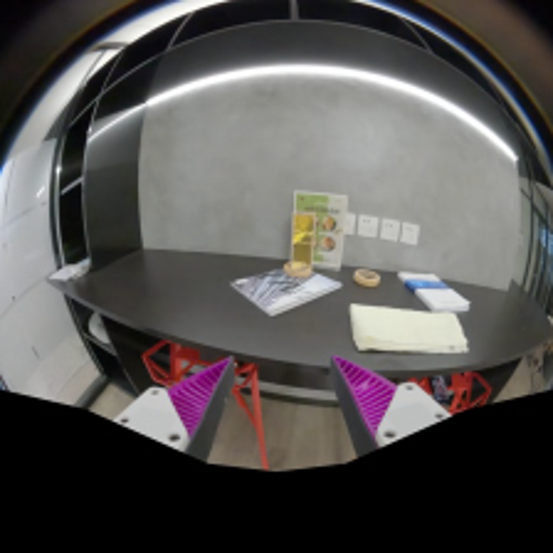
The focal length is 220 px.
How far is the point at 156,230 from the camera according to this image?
106.4cm

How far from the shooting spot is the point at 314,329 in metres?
0.511

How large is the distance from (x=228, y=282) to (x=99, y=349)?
1.394 m

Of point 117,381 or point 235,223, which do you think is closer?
point 235,223

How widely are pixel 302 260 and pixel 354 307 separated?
282 millimetres

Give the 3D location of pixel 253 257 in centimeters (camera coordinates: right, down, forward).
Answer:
(-11.0, -8.3, 99.2)

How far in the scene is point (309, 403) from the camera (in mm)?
1312

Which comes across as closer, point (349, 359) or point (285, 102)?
point (349, 359)

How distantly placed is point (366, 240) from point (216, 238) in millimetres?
697

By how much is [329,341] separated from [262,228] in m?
0.628

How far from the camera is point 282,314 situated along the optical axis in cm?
57.1

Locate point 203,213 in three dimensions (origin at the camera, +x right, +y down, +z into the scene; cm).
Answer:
(-35.4, -30.2, 97.6)

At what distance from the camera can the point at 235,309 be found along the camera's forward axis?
0.584m

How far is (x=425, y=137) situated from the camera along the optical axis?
628 mm

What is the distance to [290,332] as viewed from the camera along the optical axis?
0.502 metres

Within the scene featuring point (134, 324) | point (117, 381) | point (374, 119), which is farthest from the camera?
point (117, 381)

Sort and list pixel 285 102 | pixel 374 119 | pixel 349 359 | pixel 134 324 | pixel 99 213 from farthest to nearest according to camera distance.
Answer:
pixel 99 213
pixel 285 102
pixel 374 119
pixel 134 324
pixel 349 359

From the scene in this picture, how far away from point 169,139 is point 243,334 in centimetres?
105.9

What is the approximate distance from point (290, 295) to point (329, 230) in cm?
34.7

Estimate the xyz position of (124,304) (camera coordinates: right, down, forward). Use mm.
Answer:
(-485, 92, 558)

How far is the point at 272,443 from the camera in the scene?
1019 millimetres

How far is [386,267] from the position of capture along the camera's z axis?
35.11 inches

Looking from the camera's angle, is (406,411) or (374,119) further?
(374,119)
